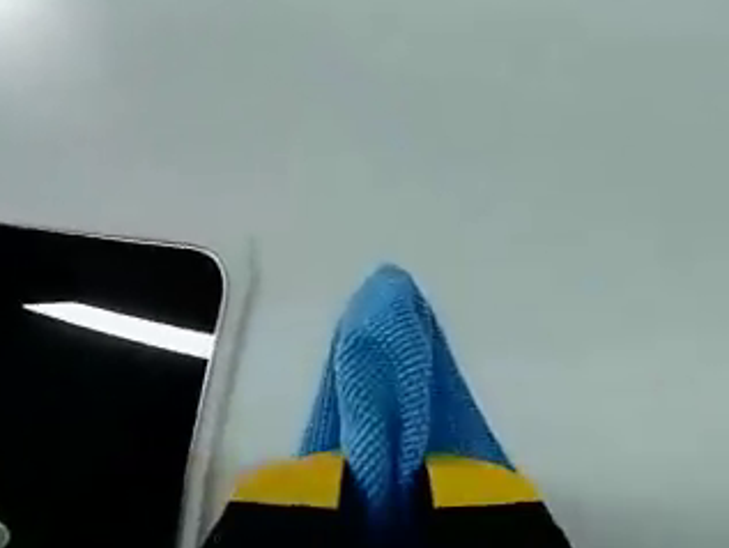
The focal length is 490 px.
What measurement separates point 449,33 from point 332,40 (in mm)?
50

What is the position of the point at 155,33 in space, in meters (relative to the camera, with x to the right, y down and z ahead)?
(-0.108, -0.122, 0.210)

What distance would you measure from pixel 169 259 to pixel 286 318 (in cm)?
4.6

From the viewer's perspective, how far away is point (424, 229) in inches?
5.93

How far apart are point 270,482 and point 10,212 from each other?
7.13 inches

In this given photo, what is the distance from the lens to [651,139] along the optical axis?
155 mm

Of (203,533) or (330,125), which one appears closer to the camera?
(203,533)

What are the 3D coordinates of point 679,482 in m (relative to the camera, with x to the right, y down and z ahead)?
(0.093, 0.064, 0.113)

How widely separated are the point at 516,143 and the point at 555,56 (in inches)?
2.06

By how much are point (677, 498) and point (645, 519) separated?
0.040ft

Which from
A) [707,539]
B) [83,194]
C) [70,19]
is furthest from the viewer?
[70,19]

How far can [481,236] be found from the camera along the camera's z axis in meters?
0.148

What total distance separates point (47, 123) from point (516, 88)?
22.0 centimetres

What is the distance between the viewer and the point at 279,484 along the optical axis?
0.086 metres

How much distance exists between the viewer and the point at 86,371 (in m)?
0.141

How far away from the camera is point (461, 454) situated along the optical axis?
0.104 m

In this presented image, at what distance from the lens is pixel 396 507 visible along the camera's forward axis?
0.091m

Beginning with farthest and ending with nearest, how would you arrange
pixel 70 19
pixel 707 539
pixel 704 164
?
pixel 70 19, pixel 704 164, pixel 707 539

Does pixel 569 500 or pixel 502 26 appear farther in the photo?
pixel 502 26

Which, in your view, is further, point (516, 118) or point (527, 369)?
point (516, 118)

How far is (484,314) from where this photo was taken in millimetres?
139

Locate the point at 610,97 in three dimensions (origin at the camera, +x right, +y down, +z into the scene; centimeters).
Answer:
(9.7, -6.7, 16.4)

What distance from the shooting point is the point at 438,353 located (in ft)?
0.372
